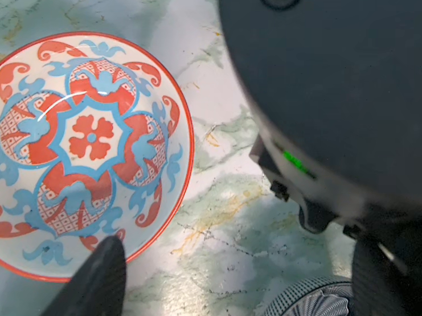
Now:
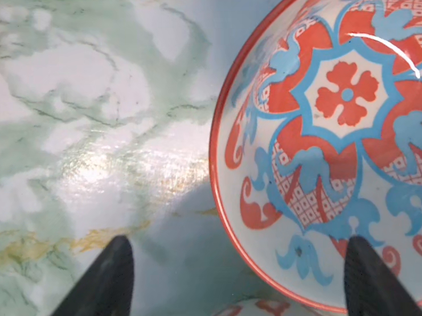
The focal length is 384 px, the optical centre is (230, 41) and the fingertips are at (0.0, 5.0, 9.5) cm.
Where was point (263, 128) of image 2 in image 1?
[27, 176]
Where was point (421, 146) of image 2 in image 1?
[149, 157]
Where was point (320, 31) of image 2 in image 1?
[57, 99]
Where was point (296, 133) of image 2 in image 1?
[60, 175]
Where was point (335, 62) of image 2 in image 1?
[76, 117]
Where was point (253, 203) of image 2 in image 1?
[7, 224]
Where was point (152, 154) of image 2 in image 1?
out of view
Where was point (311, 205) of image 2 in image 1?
[72, 221]
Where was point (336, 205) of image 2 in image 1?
[93, 217]
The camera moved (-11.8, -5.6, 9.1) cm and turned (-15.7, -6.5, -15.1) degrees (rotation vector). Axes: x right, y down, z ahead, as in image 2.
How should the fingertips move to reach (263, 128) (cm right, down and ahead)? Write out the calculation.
In image 1: (27, 176)
Lens distortion: small
Without the rotation = (27, 176) rotated by (15.7, 6.5, 15.1) degrees = (74, 17)
Disparity in x = 74 - 263 = -189 px
Pixels from centre = 74 - 230 = -156 px
Depth = (focal length * move right - pixels from centre * move ahead) / disparity = (384 * (-11.8) - (-156) * 9.1) / (-189) = (-4531.2 - (-1419.6)) / (-189) = -3111.6 / (-189) = 16.5 cm
Right of the camera ~ 1.4 cm
Down from the camera ~ 3.5 cm
Offset = (right, down, depth) - fingertips = (1.4, 3.5, 16.5) - (0.0, 5.0, 9.5) = (1.4, -1.5, 7.0) cm
Between the fingers? no
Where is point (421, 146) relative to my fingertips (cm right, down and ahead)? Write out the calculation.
In image 1: (149, 157)
Lens distortion: small
Without the rotation = (149, 157) rotated by (15.7, 6.5, 15.1) degrees = (183, 30)
Disparity in x = 183 - 421 = -238 px
Pixels from centre = 183 - 230 = -47 px
Depth = (focal length * move right - pixels from centre * move ahead) / disparity = (384 * (-11.8) - (-47) * 9.1) / (-238) = (-4531.2 - (-427.7)) / (-238) = -4103.5 / (-238) = 17.2 cm
Right of the camera ~ 8.6 cm
Down from the camera ~ 4.4 cm
Offset = (right, down, depth) - fingertips = (8.6, 4.4, 17.2) - (0.0, 5.0, 9.5) = (8.6, -0.6, 7.7) cm
Between the fingers? no
